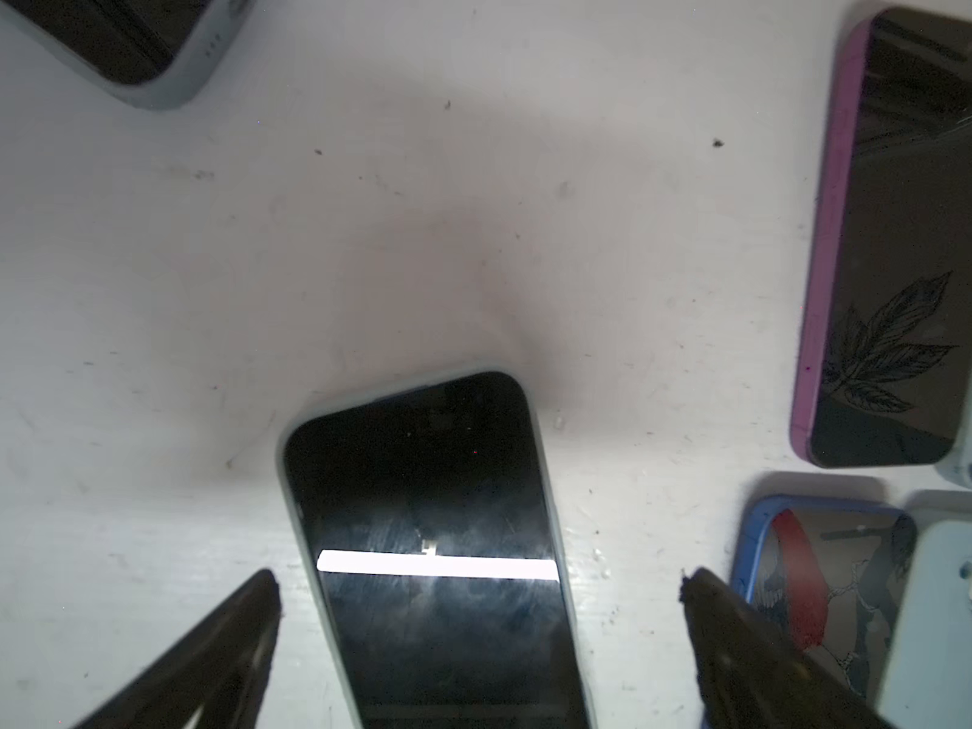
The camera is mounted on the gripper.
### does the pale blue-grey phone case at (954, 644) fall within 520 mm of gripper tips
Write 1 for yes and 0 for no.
1

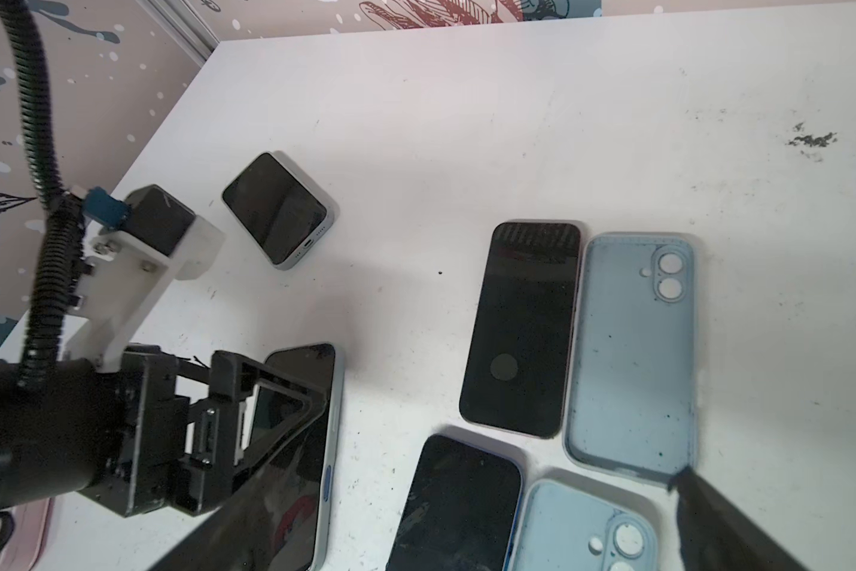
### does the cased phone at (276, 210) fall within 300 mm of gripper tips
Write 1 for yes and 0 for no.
0

